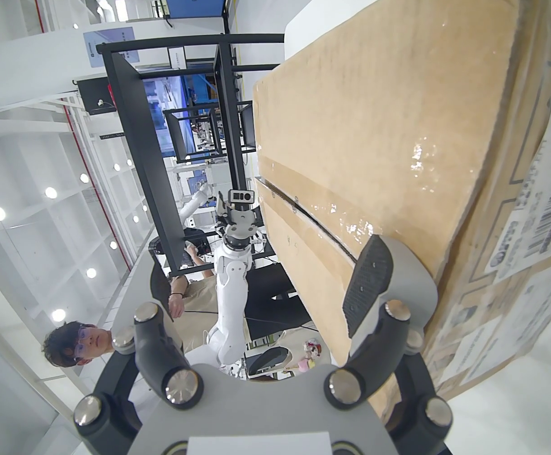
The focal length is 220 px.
Of pixel (x=433, y=98) and the box near (x=389, y=138), the one in front from the camera's view is pixel (x=433, y=98).
Pixel (x=322, y=234) sits 17.0 cm from the camera.
Measured point to point, pixel (x=280, y=97) and the box near (x=389, y=138) are 14.2 cm apart.
From where the picture was taken, pixel (x=280, y=97) is about 19.7 cm away.
In camera coordinates, pixel (x=75, y=332) has a depth of 84.9 cm.
